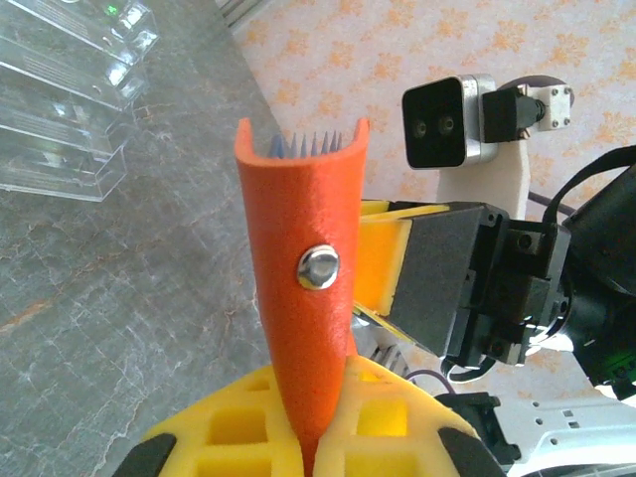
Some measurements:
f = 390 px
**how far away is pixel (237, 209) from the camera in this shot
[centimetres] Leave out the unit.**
45.3

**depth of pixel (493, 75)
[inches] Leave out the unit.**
25.1

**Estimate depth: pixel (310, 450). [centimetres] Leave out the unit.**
6.4

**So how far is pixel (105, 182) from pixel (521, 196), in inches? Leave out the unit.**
11.0

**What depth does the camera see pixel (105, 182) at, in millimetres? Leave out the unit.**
294

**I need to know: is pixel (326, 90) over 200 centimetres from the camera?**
No

